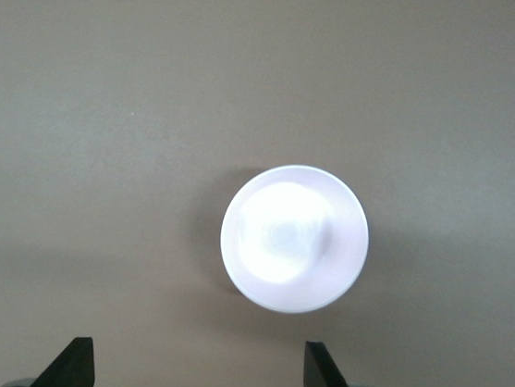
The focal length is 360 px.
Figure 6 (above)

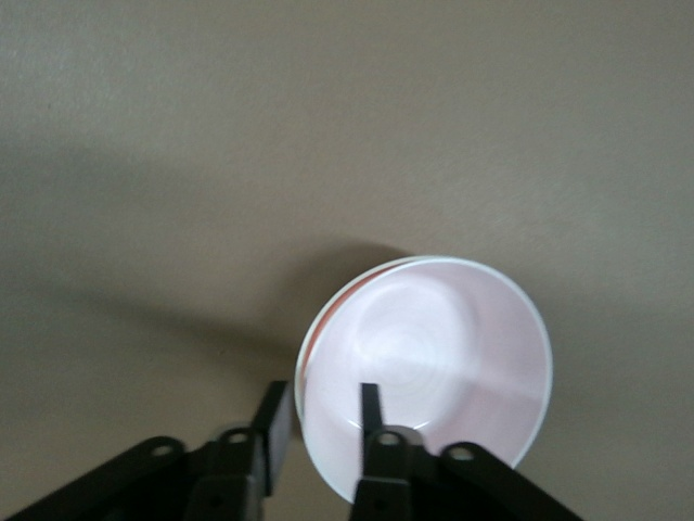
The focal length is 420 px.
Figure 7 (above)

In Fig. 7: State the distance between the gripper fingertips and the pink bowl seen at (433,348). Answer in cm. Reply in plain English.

From the end effector fingertips to the pink bowl seen at (433,348) it is 7 cm.

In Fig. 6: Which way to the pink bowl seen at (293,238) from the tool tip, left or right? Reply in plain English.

The pink bowl seen at (293,238) lies to the gripper's right.

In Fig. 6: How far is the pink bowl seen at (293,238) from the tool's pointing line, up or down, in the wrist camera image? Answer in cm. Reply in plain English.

The vertical component of the pink bowl seen at (293,238)'s offset from the gripper axis, in the wrist image, is 4 cm up.

